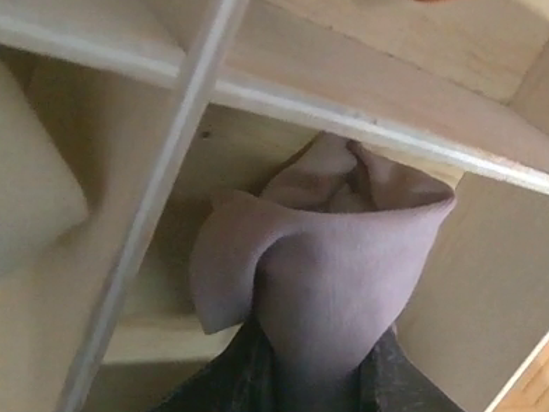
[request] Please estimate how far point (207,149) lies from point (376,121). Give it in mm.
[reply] Roughly 54 mm.
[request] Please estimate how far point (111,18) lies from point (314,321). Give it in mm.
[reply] Roughly 66 mm.
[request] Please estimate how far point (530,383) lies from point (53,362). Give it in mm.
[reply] Roughly 219 mm.
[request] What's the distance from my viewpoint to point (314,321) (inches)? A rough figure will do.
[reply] 4 in, roughly.
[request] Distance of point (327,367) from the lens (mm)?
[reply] It's 109 mm away.
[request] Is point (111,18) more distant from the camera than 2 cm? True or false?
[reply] true
